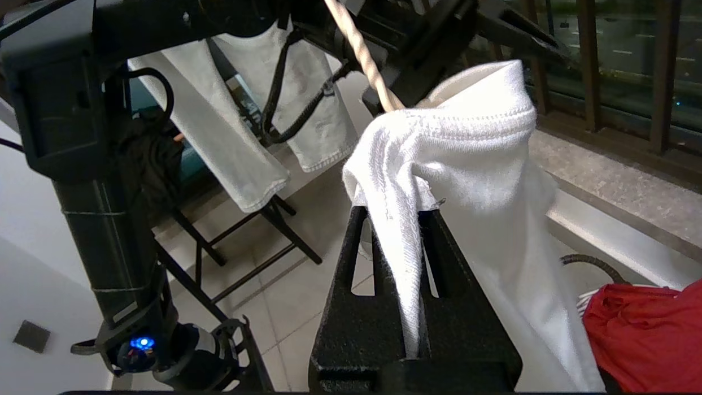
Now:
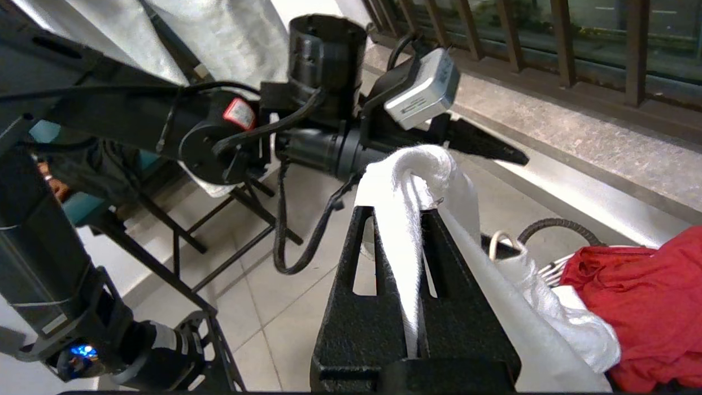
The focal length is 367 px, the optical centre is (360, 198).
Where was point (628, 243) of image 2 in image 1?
[650, 284]
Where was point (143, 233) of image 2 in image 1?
[167, 241]
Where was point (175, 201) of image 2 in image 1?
[201, 213]
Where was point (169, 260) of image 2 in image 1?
[190, 269]
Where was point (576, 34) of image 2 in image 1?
[602, 81]
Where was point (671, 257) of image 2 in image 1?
[695, 299]
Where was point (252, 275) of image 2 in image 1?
[270, 291]
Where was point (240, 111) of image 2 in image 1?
moved
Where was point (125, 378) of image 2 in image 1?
[168, 376]
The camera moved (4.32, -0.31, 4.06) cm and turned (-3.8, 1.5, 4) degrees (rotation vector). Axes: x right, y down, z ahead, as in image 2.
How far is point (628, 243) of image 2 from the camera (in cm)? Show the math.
Same point in image 1: (650, 284)
Lens distortion: small
With the camera's turn undone = (650, 284) rotated by (3.8, -1.5, -4) degrees = (636, 238)
Disparity in x = 636 - 628 = 8 px, too small to triangulate
Depth by eye ≈ 71.9 cm
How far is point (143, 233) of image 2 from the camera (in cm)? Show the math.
Same point in image 1: (167, 241)
Lens distortion: small
With the camera's turn undone = (167, 241) rotated by (3.8, -1.5, -4) degrees = (159, 231)
Disparity in x = 159 - 143 = 16 px
Pixels from centre = 159 - 360 = -201 px
Depth = (focal length × move right - pixels from centre × move ahead) / disparity = (367 × 4.32 - (-201) × 4.06) / 16 = (1585.44 - (-816.06)) / 16 = 2401.5 / 16 = 150.1 cm
